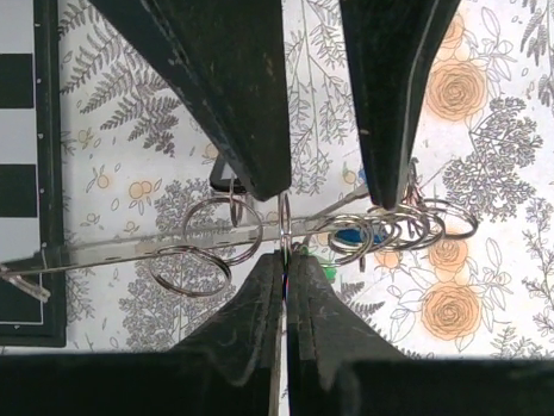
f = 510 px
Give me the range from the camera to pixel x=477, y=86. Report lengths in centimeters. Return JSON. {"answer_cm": 32.7}
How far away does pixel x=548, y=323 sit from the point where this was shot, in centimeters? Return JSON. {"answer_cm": 33.4}
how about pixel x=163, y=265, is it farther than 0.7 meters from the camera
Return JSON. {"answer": false}
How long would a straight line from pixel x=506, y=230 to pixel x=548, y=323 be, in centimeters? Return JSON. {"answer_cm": 6.9}
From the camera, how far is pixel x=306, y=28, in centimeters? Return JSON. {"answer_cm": 33.5}
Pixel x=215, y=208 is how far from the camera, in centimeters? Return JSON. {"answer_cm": 34.7}
